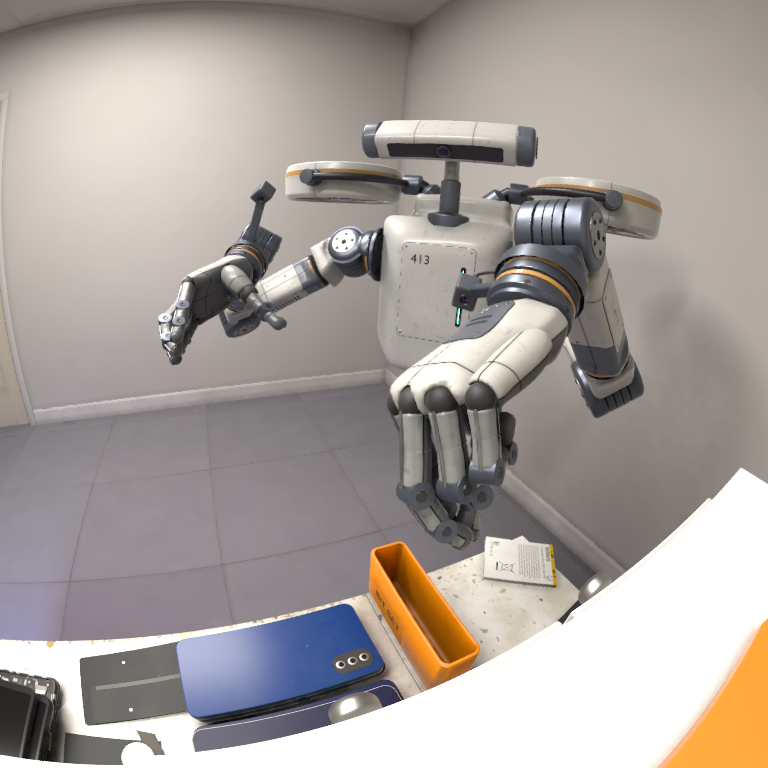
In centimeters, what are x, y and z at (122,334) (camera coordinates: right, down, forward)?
(-150.9, -28.6, 190.9)

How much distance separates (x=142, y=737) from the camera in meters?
0.166

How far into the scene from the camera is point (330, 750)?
48 mm

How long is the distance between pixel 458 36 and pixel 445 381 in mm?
2253

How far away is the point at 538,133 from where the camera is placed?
4.029ft

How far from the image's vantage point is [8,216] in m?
1.321

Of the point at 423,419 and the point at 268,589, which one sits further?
the point at 268,589

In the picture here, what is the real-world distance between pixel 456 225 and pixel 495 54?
142.2 centimetres

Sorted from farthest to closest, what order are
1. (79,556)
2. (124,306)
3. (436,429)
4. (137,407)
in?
(137,407), (124,306), (79,556), (436,429)

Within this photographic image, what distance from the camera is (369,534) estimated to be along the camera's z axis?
1411mm

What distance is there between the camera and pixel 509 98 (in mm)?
1307

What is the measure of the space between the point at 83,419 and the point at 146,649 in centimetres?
237.7

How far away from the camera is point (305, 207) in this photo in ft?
6.878

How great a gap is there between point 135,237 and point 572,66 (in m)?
2.211

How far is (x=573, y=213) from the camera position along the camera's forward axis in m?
0.229

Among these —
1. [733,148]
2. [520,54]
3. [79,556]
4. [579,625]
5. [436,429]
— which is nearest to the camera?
[579,625]

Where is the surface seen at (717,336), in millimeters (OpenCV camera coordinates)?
(900, -128, 787)

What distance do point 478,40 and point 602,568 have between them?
7.805 ft

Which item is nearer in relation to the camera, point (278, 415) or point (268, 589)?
point (268, 589)

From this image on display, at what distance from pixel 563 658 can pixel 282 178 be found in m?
2.349

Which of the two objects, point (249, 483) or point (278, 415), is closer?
point (249, 483)

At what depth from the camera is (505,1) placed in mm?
1119

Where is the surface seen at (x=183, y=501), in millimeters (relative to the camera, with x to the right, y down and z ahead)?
(-845, 495, 1459)
